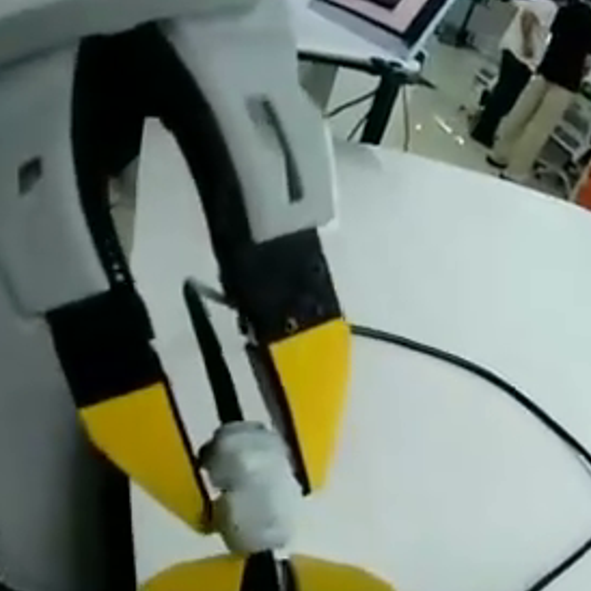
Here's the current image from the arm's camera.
the gland width, estimated - 20 mm
the gland size along longest axis - 33 mm
